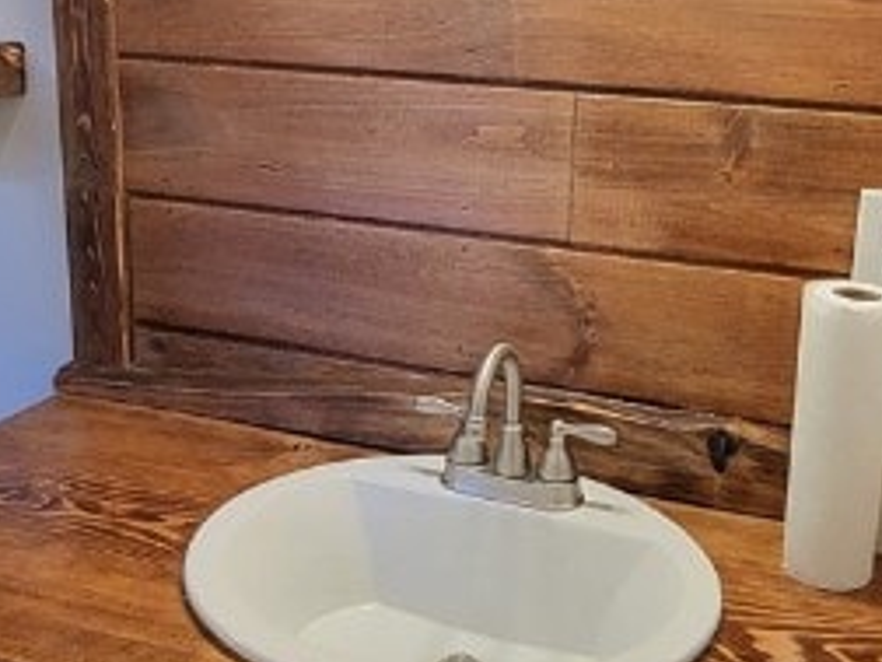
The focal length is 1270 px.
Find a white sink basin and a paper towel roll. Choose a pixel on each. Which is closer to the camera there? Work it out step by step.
White sink basin: at (449, 590), depth ≈ 125.4 cm
Paper towel roll: at (845, 436), depth ≈ 109.0 cm
Depths: 109.0 < 125.4
Answer: paper towel roll
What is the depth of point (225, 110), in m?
1.419
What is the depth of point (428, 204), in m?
1.364
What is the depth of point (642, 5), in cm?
125.0
